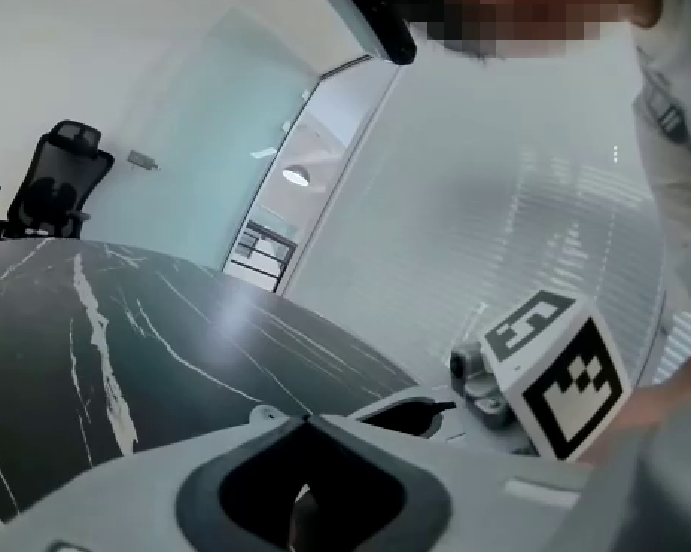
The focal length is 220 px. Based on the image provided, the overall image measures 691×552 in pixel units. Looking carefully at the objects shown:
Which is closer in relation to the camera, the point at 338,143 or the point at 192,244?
the point at 192,244

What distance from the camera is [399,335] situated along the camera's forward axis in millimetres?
658

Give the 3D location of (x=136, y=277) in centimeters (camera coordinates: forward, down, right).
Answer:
(29.5, -1.1, -36.3)

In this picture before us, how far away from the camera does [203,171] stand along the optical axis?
4.559 feet

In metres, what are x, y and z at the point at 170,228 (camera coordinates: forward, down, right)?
(1.326, -0.389, -1.228)

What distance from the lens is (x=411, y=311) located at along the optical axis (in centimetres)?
66.2

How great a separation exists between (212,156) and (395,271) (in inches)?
61.31

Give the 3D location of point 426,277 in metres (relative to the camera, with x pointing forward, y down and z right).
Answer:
(0.667, 0.001, 0.240)

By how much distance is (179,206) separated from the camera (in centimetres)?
133.4

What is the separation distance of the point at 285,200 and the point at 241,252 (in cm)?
82.2

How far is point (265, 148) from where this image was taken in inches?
65.63

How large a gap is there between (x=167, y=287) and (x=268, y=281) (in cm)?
202.8

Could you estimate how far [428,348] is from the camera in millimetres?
599

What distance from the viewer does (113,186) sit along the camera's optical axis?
0.981m

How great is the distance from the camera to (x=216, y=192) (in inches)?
59.26

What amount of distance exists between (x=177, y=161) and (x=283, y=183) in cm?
128.6

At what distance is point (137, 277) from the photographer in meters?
0.300

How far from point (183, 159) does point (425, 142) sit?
1500 mm

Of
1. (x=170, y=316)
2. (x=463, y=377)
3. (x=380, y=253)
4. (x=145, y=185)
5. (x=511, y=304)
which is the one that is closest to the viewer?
(x=463, y=377)

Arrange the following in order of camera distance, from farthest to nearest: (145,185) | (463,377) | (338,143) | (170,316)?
1. (338,143)
2. (145,185)
3. (170,316)
4. (463,377)

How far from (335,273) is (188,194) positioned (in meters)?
1.316

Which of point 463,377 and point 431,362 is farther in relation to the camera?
point 431,362
